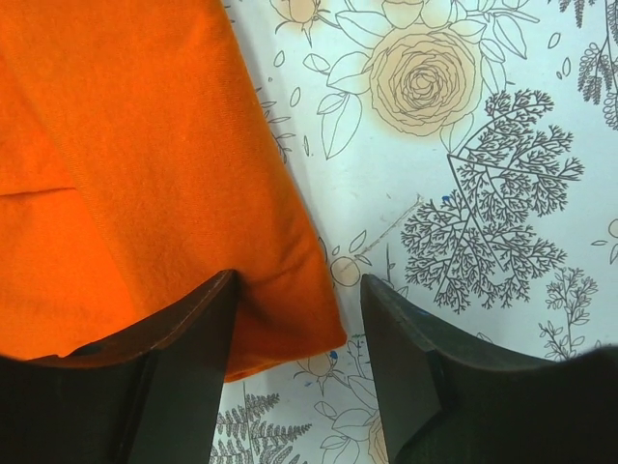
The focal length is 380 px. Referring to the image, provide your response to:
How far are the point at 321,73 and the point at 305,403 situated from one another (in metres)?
0.136

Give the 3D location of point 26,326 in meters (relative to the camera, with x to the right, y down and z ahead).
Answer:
(-0.123, 0.041, 0.167)

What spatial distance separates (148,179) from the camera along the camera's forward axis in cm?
13.0

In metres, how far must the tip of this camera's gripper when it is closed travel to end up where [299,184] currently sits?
0.038

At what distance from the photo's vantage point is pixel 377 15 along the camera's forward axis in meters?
0.138

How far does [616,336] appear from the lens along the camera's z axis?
0.471ft

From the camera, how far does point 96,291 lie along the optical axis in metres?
0.162

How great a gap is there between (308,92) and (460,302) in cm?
10.1

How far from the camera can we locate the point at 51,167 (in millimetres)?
153

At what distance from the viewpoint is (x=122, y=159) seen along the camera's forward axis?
0.127 meters

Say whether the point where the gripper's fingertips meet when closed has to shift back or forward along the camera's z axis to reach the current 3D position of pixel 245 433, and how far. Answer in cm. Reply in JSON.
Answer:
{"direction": "forward", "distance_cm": 2.1}

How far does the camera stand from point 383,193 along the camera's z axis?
0.147 metres

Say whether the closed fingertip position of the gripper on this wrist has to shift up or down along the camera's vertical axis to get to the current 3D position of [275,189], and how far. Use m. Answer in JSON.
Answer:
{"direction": "up", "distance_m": 0.034}

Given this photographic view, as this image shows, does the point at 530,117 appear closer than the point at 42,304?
Yes

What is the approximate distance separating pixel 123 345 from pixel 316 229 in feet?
0.296

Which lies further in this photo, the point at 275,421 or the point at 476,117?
the point at 275,421

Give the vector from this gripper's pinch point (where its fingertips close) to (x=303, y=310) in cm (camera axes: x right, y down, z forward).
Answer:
(0.2, 1.2, 0.1)

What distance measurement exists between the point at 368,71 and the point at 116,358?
12.6 centimetres

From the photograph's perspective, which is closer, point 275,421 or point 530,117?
point 530,117

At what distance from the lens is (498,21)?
13.3 cm

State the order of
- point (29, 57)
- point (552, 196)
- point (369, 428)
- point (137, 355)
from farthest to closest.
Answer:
1. point (369, 428)
2. point (552, 196)
3. point (29, 57)
4. point (137, 355)

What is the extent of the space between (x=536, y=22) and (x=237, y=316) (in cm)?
15.3

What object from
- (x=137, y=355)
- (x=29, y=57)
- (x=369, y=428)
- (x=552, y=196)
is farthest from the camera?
(x=369, y=428)

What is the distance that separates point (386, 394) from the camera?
0.105m

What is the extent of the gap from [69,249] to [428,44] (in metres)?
0.166

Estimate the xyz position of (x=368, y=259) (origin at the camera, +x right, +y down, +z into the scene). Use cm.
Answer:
(2.7, 1.0, 15.1)

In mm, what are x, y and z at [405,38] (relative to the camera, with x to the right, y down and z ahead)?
(38, -72, 138)
